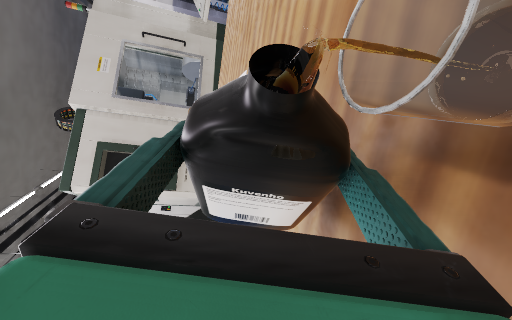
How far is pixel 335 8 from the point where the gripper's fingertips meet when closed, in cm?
22.2

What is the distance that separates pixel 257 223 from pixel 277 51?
18.3 cm

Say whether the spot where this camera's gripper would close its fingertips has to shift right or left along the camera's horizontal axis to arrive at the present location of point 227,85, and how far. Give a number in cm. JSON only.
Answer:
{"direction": "left", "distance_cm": 2.4}

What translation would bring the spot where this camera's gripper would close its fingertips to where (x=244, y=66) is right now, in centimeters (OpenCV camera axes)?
(-4.3, -28.2, 56.6)

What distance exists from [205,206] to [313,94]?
0.521 ft

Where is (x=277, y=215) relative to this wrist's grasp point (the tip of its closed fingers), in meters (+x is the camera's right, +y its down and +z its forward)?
(0.014, 0.064, 0.022)

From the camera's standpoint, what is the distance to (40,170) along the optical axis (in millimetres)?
5689

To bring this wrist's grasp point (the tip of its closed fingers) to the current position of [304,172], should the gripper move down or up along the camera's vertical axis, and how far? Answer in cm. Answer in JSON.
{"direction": "down", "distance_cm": 2.0}

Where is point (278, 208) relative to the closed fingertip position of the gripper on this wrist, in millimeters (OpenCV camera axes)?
(13, 54, 3)

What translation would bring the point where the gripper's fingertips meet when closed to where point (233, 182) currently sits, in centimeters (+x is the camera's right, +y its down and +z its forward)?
(-2.2, 2.8, -3.4)

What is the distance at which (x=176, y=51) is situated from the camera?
8.702 feet

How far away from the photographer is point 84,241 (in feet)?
0.211

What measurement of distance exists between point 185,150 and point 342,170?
101mm

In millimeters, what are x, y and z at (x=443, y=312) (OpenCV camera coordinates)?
(46, 37, 60)

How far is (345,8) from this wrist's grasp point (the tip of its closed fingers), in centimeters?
20.6

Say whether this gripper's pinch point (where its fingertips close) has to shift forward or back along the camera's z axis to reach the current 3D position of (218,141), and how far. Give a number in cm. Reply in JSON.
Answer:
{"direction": "back", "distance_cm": 6.4}

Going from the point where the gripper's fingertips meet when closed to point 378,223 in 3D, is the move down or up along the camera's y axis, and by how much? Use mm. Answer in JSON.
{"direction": "down", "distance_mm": 44}

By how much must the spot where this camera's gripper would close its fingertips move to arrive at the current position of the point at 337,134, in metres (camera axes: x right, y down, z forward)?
(0.043, -0.003, -0.059)

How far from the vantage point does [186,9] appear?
5.477 metres

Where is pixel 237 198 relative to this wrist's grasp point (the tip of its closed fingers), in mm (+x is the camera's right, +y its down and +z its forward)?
(-22, 44, -6)
